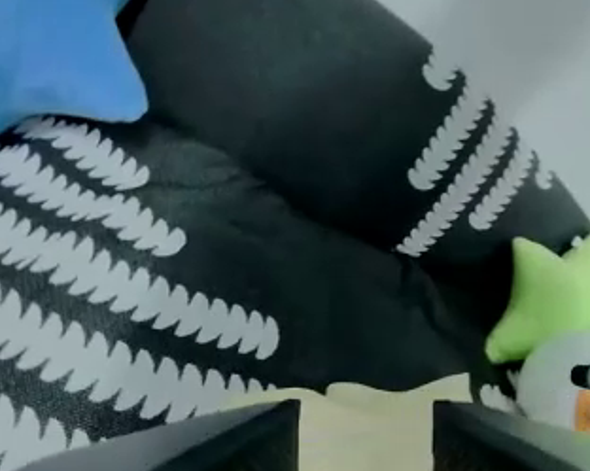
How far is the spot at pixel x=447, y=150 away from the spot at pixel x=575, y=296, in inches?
12.7
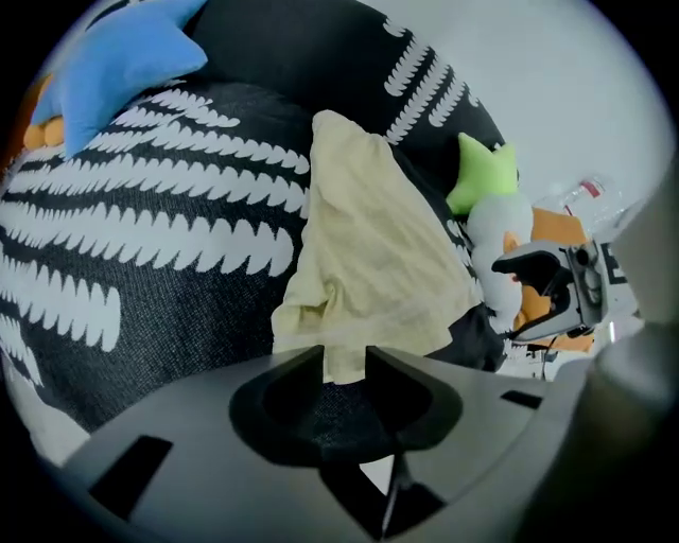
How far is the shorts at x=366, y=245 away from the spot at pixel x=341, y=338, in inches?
3.3
